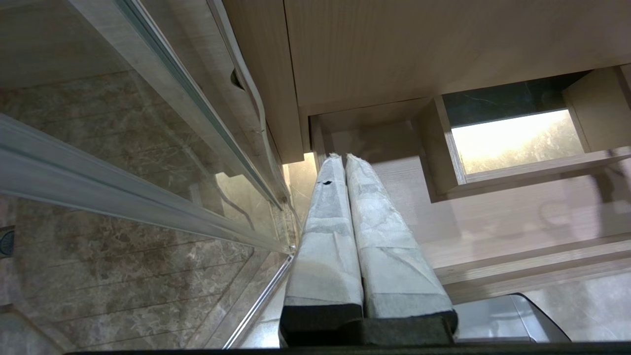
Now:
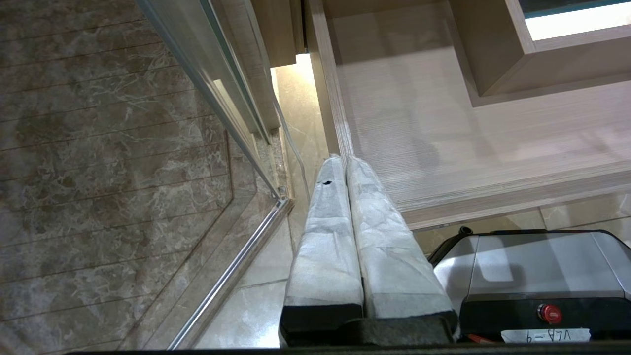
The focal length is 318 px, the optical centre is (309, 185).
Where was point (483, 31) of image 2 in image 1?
[437, 156]
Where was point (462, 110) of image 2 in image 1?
[424, 205]
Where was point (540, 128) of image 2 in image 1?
[479, 219]
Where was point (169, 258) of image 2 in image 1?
[205, 299]
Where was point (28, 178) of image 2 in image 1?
[93, 234]
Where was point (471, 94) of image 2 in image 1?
[430, 193]
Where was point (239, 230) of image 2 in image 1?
[259, 279]
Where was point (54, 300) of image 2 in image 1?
[118, 332]
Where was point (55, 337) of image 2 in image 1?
out of view
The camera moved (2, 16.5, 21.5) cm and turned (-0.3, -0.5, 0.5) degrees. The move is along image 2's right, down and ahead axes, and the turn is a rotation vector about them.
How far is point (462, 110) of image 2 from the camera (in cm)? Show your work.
In image 1: (424, 205)
Lens distortion: small
Without the rotation = (424, 205) rotated by (0.3, 0.5, -0.5) degrees = (427, 202)
Parallax in y = 202 - 110 = 92 px
Pixels from centre = 202 - 185 = 17 px
Depth = (focal length · move down - pixels from centre · move ahead) / parallax = (318 · 16.5 - 17 · 21.5) / 92 = (5247 - 365.5) / 92 = 4881.5 / 92 = 53.1 cm
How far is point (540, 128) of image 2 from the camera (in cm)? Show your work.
In image 1: (479, 219)
Lens distortion: small
Without the rotation = (479, 219) rotated by (0.3, 0.5, -0.5) degrees = (483, 216)
Parallax in y = 216 - 128 = 88 px
Pixels from centre = 216 - 185 = 31 px
Depth = (focal length · move down - pixels from centre · move ahead) / parallax = (318 · 16.5 - 31 · 21.5) / 88 = (5247 - 666.5) / 88 = 4580.5 / 88 = 52.1 cm
